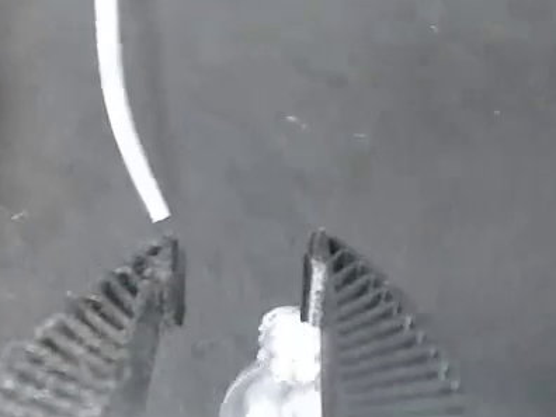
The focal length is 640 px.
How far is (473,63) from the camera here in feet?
0.629

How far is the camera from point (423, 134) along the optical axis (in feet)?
0.643

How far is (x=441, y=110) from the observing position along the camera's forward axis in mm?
195

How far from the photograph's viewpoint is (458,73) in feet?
0.631

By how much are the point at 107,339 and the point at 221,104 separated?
0.110 metres

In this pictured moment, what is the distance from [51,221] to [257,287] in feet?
0.233

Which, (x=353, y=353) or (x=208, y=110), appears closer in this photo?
(x=353, y=353)

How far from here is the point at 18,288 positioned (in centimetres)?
20.9

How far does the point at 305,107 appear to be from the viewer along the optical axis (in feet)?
0.642

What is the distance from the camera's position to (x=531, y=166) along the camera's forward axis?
0.197 m

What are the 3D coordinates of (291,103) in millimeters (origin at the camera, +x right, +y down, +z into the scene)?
(4, -33, 196)

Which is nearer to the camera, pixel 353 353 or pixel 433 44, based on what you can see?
pixel 353 353

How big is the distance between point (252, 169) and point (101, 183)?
0.049 m

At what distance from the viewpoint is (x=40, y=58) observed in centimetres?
19.5

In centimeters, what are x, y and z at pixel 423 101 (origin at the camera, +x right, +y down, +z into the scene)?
(4.4, -3.2, 19.4)

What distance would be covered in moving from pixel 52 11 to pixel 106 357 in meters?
0.135

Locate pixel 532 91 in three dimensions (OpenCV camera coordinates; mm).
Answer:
(75, -35, 193)

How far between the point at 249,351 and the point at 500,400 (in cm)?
8.0

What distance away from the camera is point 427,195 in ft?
0.653

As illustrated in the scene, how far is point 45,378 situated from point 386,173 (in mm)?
131

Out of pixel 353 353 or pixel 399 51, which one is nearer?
pixel 353 353
